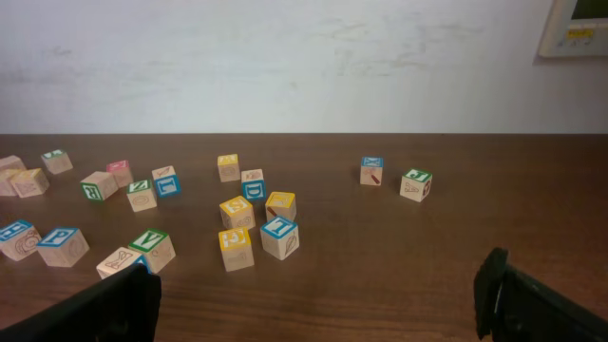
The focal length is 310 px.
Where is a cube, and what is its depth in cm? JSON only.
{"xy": [279, 231], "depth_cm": 32.5}
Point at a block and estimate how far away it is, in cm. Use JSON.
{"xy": [62, 246], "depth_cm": 32.2}
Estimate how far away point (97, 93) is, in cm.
63.6
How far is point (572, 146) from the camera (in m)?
0.534
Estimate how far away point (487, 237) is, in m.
0.346
